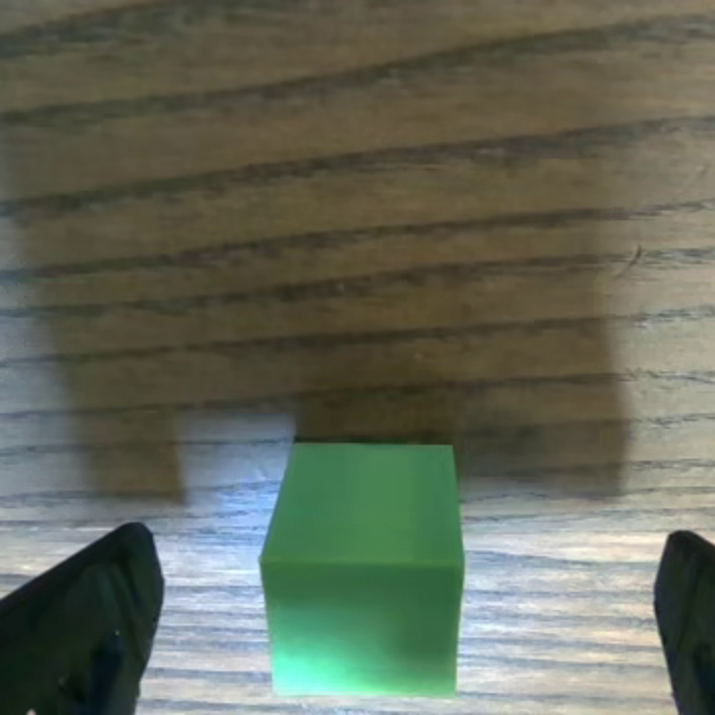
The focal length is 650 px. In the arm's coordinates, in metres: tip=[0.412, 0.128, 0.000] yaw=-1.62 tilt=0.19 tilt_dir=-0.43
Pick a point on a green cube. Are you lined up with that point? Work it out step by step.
Green cube: at (364, 567)
Spot straight below the gripper: (410, 556)
Offset right in the picture ≈ -0.005 m
Offset up in the picture ≈ 0.010 m
Picture right, in the arm's axes = (cos(yaw), sin(yaw)) = (cos(-1.62), sin(-1.62)) = (-0.049, -0.999)
Picture up, in the arm's axes = (-sin(yaw), cos(yaw)) = (0.999, -0.049)
Move = offset right × picture right + offset up × picture up = -0.005 × (-0.049, -0.999) + 0.010 × (0.999, -0.049) = (0.010, 0.005) m
Goal = tip + move = (0.412, 0.128) + (0.010, 0.005) = (0.422, 0.133) m
Distance to move = √(0.010² + 0.005²) = 0.011 m
Lined up (within 0.02 m)? 0.011 < 0.02, so yes
